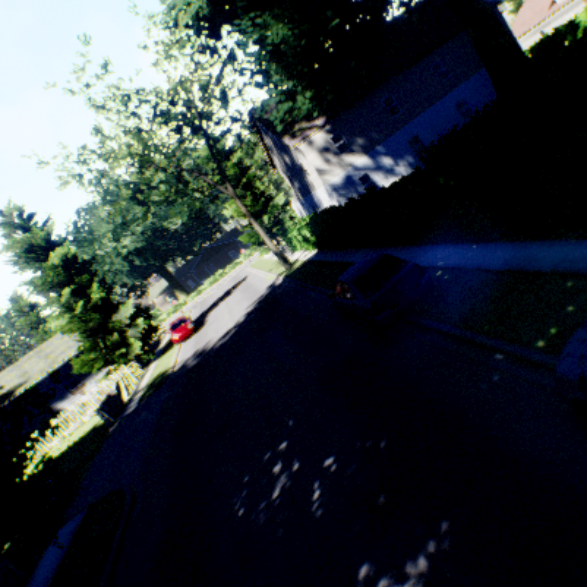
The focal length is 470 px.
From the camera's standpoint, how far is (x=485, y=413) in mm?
7011

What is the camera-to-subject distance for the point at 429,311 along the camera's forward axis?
37.0 feet

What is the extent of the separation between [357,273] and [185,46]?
21.3 meters

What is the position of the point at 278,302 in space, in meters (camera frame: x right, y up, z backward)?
(-0.67, -0.40, -26.64)

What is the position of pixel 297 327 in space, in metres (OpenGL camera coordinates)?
(0.28, -1.28, -19.09)

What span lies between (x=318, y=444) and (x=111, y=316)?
110 ft

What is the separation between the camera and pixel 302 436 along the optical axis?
10656 millimetres

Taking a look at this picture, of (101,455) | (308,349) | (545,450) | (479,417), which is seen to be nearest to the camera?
(545,450)

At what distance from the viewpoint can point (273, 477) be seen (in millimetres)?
10042

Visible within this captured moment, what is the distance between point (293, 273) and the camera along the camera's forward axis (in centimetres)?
3171

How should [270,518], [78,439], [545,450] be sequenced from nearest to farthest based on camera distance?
1. [545,450]
2. [270,518]
3. [78,439]

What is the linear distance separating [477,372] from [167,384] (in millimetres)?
22156

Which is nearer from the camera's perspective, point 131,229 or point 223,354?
point 223,354

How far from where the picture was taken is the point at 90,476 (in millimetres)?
21023

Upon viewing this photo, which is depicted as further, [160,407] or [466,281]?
[160,407]

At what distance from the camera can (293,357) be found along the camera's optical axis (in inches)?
630

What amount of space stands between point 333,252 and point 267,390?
1473cm

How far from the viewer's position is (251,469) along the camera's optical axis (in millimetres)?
11105

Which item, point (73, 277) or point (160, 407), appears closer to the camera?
point (160, 407)

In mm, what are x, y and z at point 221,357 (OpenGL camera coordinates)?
(-3320, -3029, -23847)

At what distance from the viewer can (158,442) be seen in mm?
18256

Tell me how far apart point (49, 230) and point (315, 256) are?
2132cm

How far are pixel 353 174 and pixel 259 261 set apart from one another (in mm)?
27234
